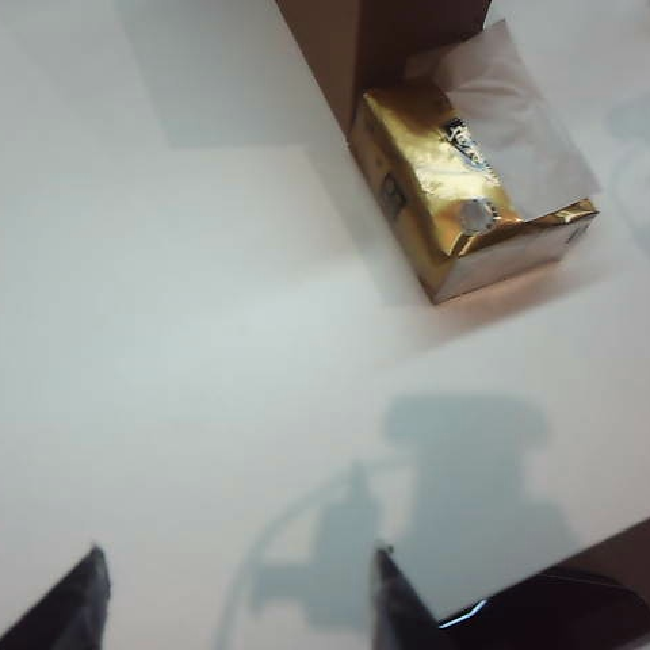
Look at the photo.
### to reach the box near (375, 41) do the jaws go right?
yes

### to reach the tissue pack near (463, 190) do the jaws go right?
yes

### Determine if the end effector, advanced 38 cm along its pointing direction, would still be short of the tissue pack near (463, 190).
no

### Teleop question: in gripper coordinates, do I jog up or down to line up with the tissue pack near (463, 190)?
down

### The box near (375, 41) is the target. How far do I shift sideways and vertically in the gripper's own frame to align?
5.2 cm right; 5.0 cm up

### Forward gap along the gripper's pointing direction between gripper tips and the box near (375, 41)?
34.3 cm

